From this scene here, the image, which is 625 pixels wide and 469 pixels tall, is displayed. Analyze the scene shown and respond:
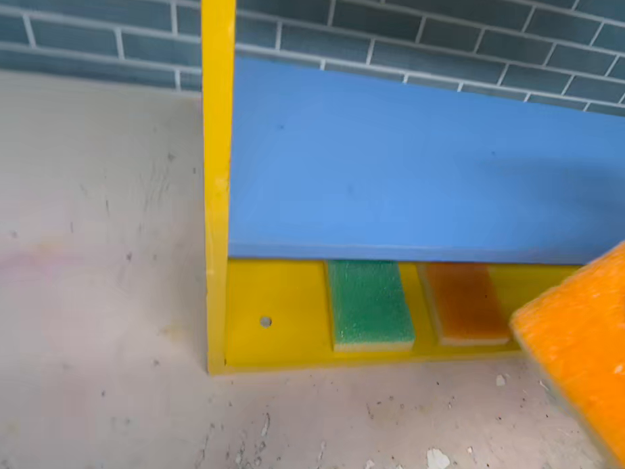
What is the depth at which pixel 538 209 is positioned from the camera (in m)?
0.335

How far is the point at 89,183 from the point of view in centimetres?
49.4

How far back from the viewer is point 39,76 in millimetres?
592

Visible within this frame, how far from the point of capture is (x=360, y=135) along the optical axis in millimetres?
361

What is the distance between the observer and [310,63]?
2.089 ft

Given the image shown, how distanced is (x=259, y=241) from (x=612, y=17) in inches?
26.09

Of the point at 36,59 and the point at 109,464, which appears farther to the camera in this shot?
the point at 36,59

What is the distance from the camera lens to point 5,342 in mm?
380

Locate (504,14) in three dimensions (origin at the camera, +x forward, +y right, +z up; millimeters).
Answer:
(603, 272, 289)

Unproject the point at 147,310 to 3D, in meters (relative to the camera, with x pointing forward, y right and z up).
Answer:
(0.408, -0.130, -0.058)

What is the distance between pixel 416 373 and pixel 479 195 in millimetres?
159

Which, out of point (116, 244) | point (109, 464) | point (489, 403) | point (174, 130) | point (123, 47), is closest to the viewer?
point (109, 464)

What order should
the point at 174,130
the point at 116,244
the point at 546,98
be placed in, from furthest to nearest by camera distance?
the point at 546,98 > the point at 174,130 > the point at 116,244

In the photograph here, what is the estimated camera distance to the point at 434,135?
14.92 inches

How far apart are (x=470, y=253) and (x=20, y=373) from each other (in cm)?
32.7

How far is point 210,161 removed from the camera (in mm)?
230

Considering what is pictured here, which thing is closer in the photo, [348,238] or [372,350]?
[348,238]

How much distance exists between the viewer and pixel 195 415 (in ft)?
1.169

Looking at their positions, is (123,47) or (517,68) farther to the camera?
(517,68)

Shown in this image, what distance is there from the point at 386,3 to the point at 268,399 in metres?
0.473

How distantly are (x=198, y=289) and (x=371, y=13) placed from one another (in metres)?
0.397

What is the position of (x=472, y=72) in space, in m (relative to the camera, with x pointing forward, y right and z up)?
(0.663, 0.246, 0.230)

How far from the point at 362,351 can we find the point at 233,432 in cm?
11.3
